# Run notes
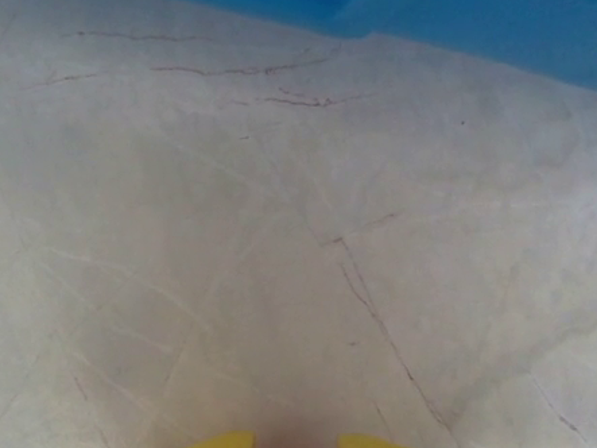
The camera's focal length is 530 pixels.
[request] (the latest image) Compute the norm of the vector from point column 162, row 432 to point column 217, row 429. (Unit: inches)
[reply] It's about 0.4 inches.
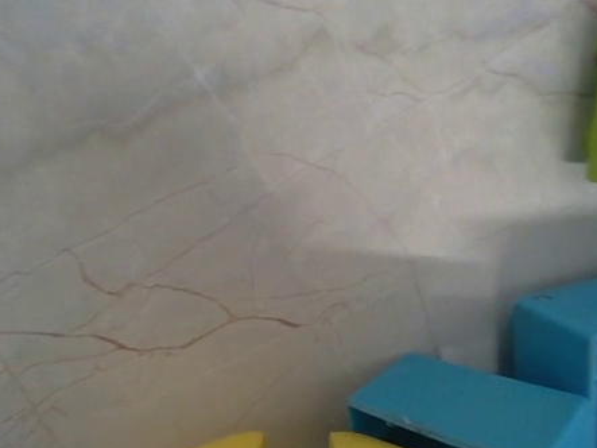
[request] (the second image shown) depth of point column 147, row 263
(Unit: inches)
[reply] Point column 147, row 263 sits about 3.2 inches away.
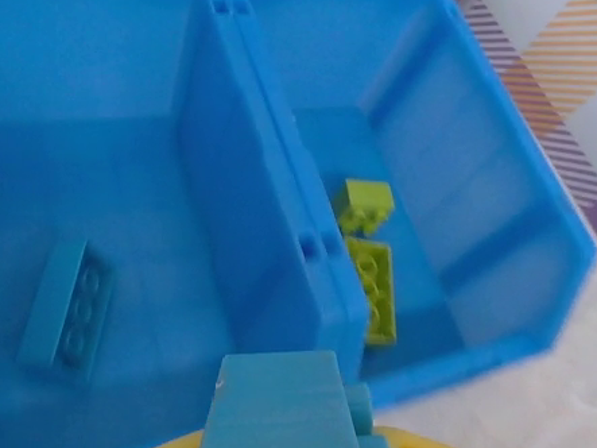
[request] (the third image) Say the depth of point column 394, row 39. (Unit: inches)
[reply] It's 14.4 inches away.
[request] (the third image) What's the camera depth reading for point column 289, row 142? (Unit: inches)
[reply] Estimated at 9.3 inches.
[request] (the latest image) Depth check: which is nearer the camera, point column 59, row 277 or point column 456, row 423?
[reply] Point column 59, row 277 is closest.
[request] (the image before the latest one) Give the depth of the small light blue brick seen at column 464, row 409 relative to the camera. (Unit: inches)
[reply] It's 3.1 inches away.
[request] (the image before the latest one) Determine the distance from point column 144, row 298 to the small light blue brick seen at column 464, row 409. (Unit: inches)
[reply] That's roughly 2.1 inches.
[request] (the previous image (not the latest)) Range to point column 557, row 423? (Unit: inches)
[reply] Depth: 2.9 inches.
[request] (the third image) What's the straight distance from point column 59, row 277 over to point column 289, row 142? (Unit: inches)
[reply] ~5.1 inches
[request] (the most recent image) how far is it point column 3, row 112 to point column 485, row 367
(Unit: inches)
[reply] Best guess: 12.2 inches.
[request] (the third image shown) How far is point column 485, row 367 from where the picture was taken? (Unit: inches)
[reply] I'd estimate 11.3 inches.
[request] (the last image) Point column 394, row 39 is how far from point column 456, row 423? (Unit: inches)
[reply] About 10.0 inches.
